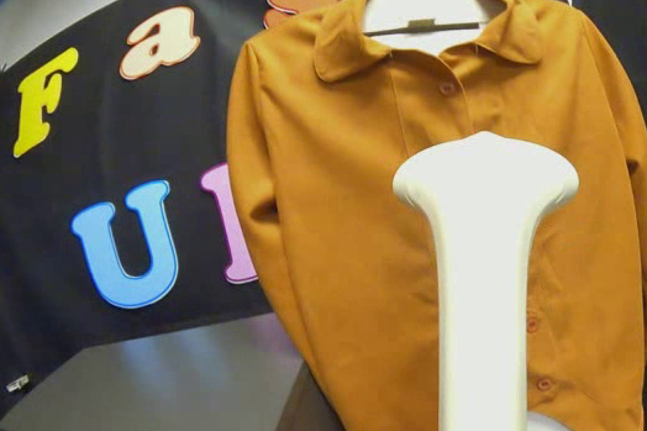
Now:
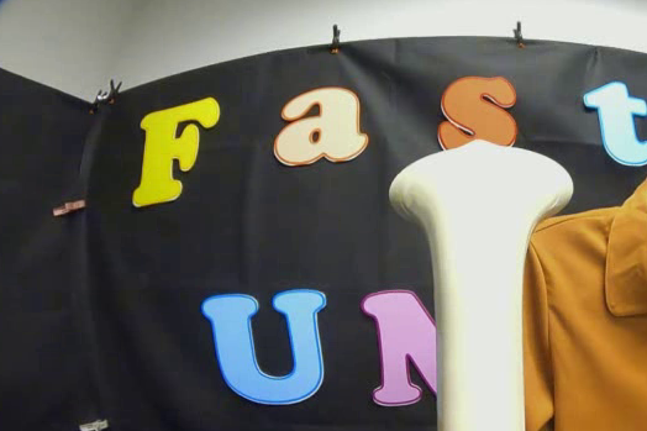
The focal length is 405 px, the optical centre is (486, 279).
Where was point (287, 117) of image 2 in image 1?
[131, 42]
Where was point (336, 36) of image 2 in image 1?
out of view
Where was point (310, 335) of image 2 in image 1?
[161, 225]
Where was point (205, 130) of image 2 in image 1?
[66, 74]
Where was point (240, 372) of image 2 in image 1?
[110, 281]
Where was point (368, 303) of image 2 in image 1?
[205, 179]
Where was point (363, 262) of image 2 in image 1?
[199, 147]
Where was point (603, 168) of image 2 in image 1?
hidden
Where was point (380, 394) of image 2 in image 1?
[231, 272]
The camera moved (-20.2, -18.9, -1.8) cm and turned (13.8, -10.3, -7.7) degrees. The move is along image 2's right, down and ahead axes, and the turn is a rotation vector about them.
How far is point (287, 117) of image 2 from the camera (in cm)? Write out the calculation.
Match in image 1: (131, 42)
Lens distortion: too large to triangulate
Estimated depth ≈ 86.7 cm
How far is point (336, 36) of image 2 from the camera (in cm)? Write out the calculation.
Match in image 1: out of view, so can't triangulate
Estimated depth ≈ 88.5 cm
